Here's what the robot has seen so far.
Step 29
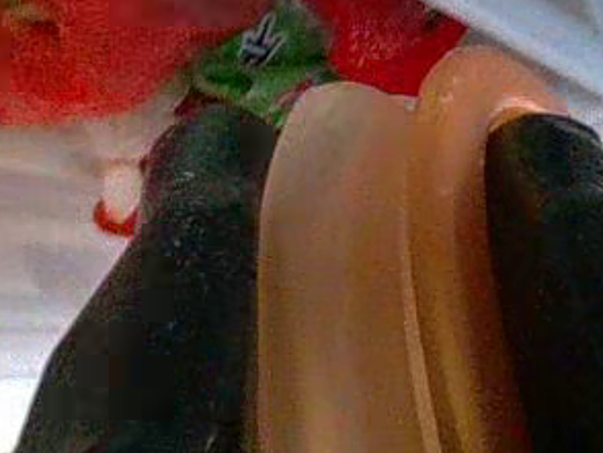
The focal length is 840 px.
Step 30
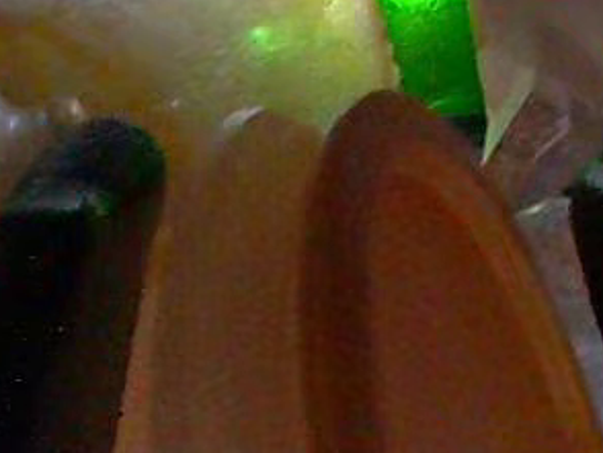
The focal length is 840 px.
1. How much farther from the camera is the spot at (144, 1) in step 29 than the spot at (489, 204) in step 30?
0.178 metres
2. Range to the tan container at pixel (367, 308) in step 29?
0.074 metres
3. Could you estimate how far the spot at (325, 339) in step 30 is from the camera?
0.097 metres
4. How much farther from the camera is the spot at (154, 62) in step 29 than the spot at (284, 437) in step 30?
0.267 metres
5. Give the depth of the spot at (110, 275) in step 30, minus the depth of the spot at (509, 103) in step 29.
-0.022 metres
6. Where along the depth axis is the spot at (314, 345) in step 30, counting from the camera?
0.096 metres
